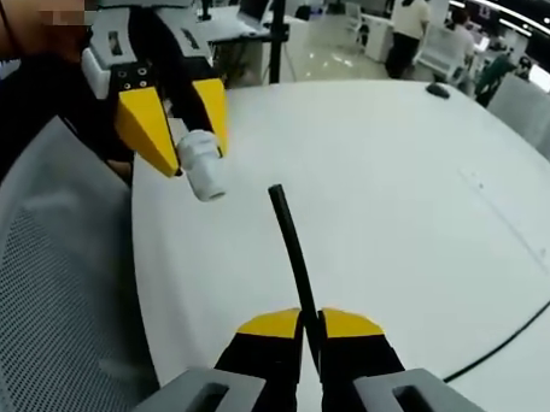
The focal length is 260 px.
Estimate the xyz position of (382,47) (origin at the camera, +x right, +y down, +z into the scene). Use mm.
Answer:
(1703, -2560, 3282)

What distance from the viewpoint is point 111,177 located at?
0.33 m

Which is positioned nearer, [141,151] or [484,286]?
[141,151]

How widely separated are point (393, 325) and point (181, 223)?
28.3 centimetres

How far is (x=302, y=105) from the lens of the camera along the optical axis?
1.830 feet

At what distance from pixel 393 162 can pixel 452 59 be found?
2769 mm

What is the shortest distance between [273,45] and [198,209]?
0.60 meters

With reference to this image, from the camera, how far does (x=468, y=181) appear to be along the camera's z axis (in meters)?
0.41

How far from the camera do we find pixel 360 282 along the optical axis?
0.895 ft

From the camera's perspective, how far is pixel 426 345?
0.703 feet

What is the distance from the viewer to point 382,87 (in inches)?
27.72

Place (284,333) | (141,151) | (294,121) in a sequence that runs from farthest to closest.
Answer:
(294,121)
(141,151)
(284,333)

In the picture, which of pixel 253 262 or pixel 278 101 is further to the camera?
pixel 278 101

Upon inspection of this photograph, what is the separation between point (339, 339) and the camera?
0.254 feet

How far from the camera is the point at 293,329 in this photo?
8.6cm

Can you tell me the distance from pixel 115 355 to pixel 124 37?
0.28m

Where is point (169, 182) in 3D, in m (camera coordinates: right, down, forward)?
(-0.163, -0.033, 0.368)

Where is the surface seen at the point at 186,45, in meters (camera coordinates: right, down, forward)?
(-0.061, -0.103, 0.136)

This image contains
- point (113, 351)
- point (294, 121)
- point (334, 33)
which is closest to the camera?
point (113, 351)

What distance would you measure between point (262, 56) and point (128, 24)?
2.20 metres

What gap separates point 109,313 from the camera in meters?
0.22

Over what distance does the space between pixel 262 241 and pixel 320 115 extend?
1.138ft

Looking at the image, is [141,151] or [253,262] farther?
[253,262]
